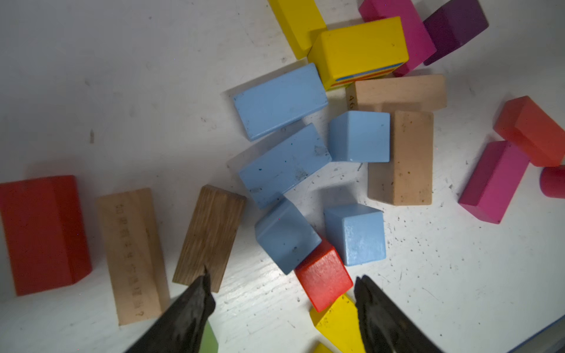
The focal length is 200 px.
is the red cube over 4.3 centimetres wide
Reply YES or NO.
NO
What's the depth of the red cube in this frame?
about 12.4 centimetres
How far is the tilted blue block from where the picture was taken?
about 11.9 centimetres
